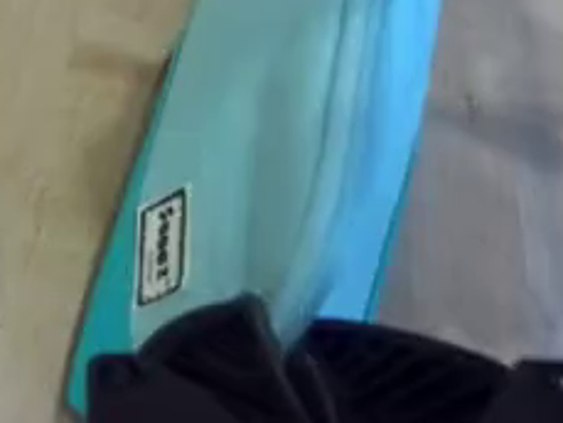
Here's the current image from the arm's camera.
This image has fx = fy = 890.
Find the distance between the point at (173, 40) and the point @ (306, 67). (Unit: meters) 0.135 m
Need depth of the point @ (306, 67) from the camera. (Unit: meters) 0.234 m
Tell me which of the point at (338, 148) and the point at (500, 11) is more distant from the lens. the point at (500, 11)
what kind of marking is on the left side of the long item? a small white label with a black border
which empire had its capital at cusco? the inca empire had its capital at cusco.
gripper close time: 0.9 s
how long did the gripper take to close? 0.9 s
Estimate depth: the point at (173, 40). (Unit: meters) 0.356 m
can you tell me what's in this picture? a close-up, blurry view of a long teal and blue item with a small label, with dark gripper fingers at the bottom and a tan and greyish surface behind it.
